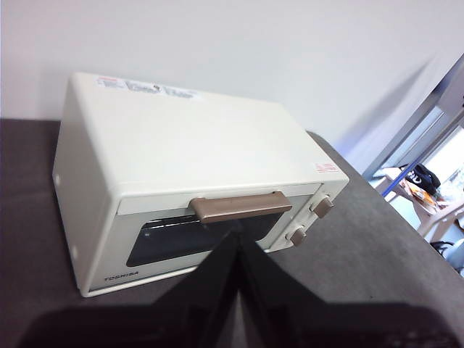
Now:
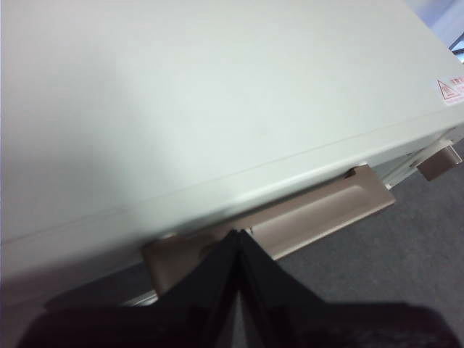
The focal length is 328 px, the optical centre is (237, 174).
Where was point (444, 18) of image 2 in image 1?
[357, 149]
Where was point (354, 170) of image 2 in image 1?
[275, 192]
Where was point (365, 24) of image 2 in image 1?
[283, 137]
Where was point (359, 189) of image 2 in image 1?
[276, 197]
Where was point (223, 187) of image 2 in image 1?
[221, 181]
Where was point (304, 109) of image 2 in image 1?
[253, 163]
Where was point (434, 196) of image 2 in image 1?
[341, 252]
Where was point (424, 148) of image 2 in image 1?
[312, 195]
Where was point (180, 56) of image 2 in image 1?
[203, 137]
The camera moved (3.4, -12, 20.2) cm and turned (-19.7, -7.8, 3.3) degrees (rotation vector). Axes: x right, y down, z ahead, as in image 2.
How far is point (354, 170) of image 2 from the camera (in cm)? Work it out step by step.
Match in image 1: (275, 192)
Lens distortion: small
Corrected for the turn = (275, 192) rotated by (19.7, 7.8, -3.3) degrees = (322, 71)
Parallax in y = 71 - 170 = -99 px
Pixels from centre = 71 - 174 = -103 px
Depth = (focal length × move down - pixels from centre × move ahead) / parallax = (328 × (-12) - (-103) × 20.2) / (-99) = (-3936 - (-2080.6)) / (-99) = -1855.4 / (-99) = 18.7 cm
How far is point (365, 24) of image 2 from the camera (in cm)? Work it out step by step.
Match in image 1: (283, 137)
Lens distortion: small
Corrected for the turn = (283, 137) rotated by (19.7, 7.8, -3.3) degrees = (332, 5)
Parallax in x = 332 - 365 = -33 px
Pixels from centre = 332 - 237 = 95 px
Depth = (focal length × move right - pixels from centre × move ahead) / parallax = (328 × 3.4 - 95 × 20.2) / (-33) = (1115.2 - 1919) / (-33) = -803.8 / (-33) = 24.4 cm
